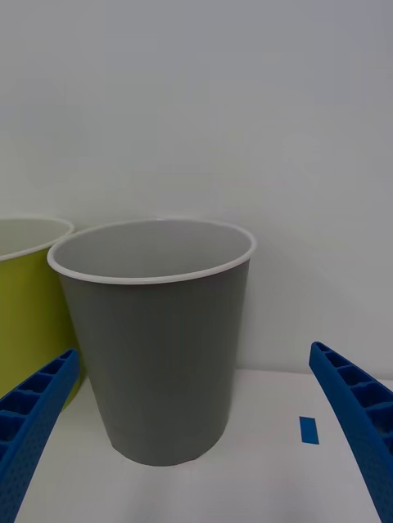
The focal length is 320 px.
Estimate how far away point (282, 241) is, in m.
0.416
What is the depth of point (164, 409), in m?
0.308
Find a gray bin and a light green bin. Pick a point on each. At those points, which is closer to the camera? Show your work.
Gray bin: at (164, 351), depth: about 27.8 cm
Light green bin: at (24, 319), depth: about 33.6 cm
Compare the depths: 27.8 < 33.6
Closer: gray bin
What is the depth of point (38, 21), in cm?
37.9
